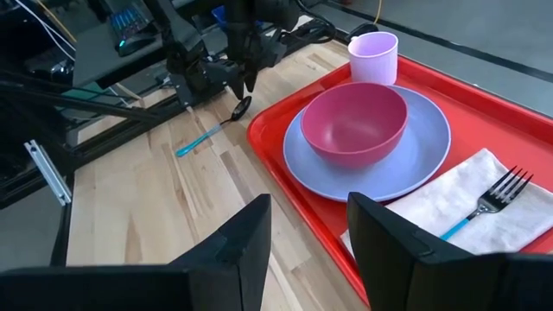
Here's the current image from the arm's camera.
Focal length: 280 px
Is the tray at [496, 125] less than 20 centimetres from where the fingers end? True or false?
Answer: False.
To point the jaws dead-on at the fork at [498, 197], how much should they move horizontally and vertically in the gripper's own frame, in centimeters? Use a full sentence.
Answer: Aligning the claw with the fork at [498, 197] in the gripper's frame takes 26.0 centimetres to the right and 11.4 centimetres down.
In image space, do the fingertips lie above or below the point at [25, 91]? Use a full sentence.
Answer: In the photo, the fingertips are below the point at [25, 91].
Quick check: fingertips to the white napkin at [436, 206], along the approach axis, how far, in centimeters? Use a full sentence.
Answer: The forward offset of the white napkin at [436, 206] from the gripper's fingertips along the approach axis is 21.9 centimetres.
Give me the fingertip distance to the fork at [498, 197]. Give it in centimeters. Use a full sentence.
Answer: Right now, the fork at [498, 197] is 35.3 centimetres from the gripper tips.
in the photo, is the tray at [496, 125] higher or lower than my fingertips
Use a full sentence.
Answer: In the photo, the tray at [496, 125] appears higher than the fingertips.
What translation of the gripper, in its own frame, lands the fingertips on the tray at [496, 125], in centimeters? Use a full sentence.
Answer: Measured from the fingertips in the end effector's frame, the tray at [496, 125] lies 31.7 centimetres to the right, 4.9 centimetres down and 31.5 centimetres forward.
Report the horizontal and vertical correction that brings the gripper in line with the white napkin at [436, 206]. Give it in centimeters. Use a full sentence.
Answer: To point right at the white napkin at [436, 206], I need to shift 19.1 centimetres to the right and 13.3 centimetres down.
